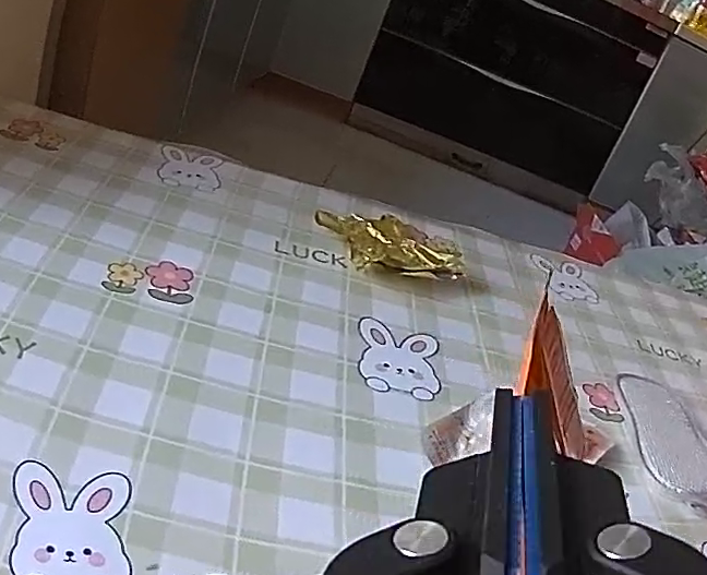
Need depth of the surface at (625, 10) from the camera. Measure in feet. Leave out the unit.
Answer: 6.4
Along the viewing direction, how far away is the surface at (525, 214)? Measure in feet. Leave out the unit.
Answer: 7.3
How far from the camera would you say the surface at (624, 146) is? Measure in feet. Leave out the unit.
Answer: 7.0
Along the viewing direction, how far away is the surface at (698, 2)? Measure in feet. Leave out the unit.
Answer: 6.9
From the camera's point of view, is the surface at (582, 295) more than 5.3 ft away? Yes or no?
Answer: no
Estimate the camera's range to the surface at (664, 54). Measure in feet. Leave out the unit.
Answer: 6.4
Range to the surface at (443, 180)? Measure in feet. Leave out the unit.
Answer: 7.3
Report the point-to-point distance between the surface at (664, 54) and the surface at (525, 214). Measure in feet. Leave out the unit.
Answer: 2.4
